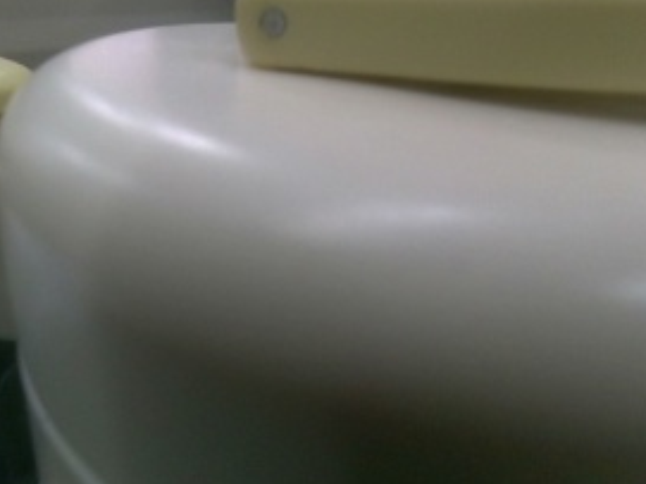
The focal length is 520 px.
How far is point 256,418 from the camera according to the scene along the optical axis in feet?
0.17

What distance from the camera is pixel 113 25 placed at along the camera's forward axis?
1.30 m

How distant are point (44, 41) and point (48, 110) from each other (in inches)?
56.19

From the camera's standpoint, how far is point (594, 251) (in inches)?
1.89

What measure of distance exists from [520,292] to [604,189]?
0.048ft

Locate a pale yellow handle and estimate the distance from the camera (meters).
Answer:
(516, 15), 0.056 meters

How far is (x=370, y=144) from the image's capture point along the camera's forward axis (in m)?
0.06

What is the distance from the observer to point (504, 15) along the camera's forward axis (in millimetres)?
56

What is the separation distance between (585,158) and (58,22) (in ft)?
4.78

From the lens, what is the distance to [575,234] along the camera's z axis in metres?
0.05

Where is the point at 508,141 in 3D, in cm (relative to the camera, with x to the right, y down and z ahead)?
(2.0, -1.1, 5.6)

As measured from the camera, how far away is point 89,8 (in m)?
1.25

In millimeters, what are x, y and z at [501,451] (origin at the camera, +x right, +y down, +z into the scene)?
(16, 19, 48)

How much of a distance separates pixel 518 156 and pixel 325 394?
31 millimetres

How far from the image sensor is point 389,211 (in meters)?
0.05
